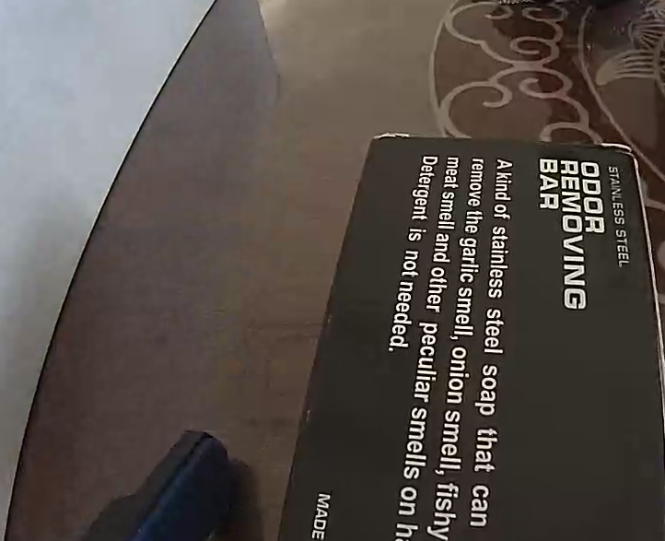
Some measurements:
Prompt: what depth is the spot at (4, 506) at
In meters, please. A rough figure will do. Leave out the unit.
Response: 0.12

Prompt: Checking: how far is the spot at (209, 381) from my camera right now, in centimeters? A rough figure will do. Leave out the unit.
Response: 13

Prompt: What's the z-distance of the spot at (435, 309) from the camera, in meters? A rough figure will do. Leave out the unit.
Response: 0.09

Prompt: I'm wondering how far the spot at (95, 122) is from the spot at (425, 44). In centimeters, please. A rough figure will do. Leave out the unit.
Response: 12

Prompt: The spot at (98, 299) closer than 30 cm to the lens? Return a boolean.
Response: True

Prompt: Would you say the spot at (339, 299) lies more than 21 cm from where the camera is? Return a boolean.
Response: False

